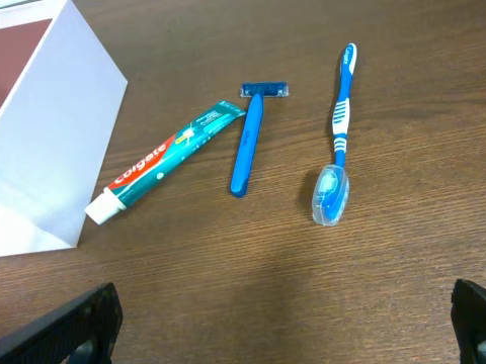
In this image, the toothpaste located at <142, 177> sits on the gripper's left.
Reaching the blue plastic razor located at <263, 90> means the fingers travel 1 cm to the left, 2 cm up and 23 cm forward.
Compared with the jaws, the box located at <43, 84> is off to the left.
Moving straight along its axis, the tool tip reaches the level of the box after 17 cm.
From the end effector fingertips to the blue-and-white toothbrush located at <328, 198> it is 12 cm.
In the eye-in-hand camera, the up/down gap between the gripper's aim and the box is 4 cm up.
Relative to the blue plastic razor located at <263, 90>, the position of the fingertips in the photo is lower.
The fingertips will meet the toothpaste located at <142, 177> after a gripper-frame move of 10 cm to the left, 3 cm down and 15 cm forward.
